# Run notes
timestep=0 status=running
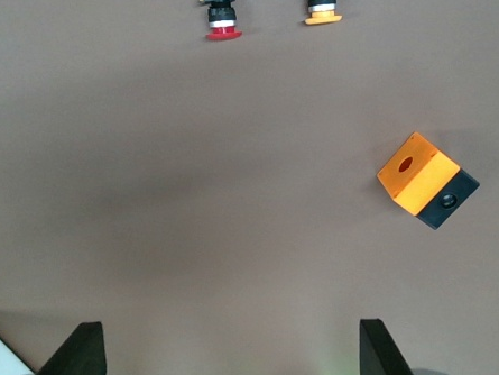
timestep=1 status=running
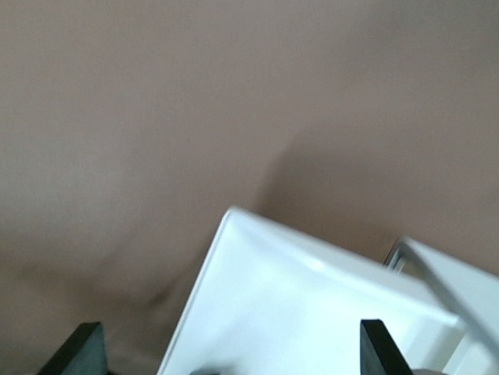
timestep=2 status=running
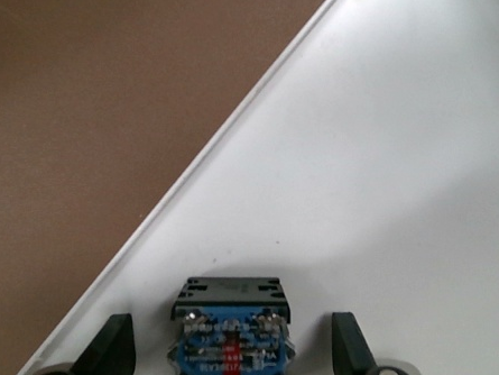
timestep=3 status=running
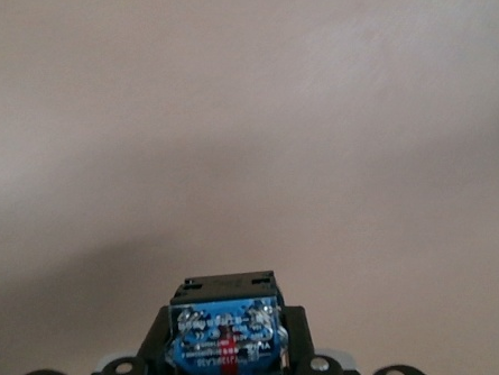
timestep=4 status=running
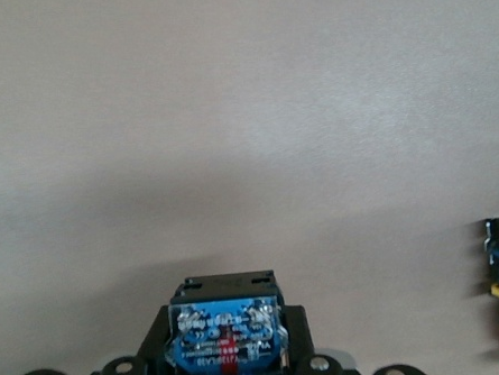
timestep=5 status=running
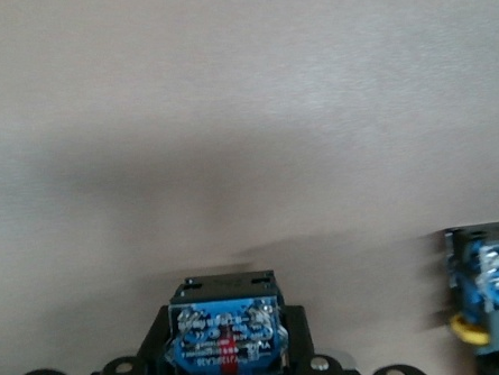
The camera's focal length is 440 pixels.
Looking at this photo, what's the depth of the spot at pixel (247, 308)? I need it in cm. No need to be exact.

approximately 14 cm

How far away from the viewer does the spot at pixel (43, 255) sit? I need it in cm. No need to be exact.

approximately 18 cm

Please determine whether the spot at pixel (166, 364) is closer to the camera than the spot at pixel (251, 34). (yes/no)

yes

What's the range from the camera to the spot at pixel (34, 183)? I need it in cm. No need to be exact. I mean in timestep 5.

approximately 17 cm

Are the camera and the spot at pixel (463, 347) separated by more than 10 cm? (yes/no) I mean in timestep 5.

yes

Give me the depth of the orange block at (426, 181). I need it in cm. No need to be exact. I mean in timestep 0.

approximately 46 cm

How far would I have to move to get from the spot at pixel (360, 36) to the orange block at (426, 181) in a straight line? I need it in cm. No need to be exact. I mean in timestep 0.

approximately 18 cm

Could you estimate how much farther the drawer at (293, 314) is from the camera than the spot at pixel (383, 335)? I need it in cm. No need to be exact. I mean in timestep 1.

approximately 25 cm

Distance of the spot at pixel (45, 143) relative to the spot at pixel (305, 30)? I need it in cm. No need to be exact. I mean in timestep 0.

approximately 34 cm

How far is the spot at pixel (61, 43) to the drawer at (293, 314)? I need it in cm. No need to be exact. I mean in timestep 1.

approximately 32 cm

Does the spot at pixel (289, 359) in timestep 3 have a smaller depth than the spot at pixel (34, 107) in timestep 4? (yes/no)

yes

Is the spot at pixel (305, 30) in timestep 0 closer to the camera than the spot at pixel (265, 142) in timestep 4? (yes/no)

no

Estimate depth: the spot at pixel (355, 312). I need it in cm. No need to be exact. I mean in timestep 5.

approximately 18 cm

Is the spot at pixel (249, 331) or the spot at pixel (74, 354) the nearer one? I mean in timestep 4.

the spot at pixel (249, 331)

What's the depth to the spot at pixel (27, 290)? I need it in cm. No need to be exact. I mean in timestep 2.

approximately 24 cm

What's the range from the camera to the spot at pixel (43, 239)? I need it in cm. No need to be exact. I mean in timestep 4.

approximately 23 cm

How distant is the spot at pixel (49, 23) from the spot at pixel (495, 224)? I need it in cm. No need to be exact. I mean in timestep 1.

approximately 47 cm

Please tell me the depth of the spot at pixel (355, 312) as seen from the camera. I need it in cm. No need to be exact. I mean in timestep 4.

approximately 24 cm

